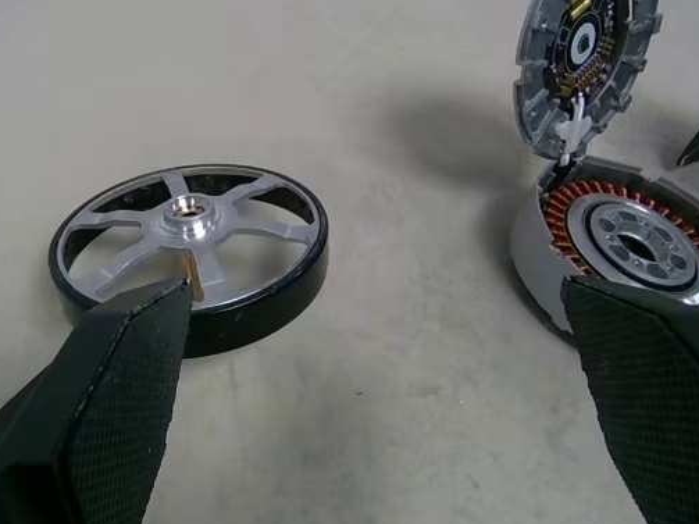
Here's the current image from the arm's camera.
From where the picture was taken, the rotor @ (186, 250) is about 14.2 cm away.
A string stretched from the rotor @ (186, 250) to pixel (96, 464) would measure 8.5 cm.
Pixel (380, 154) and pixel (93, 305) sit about 14.3 cm from each other.
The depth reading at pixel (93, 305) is 12.7 cm.
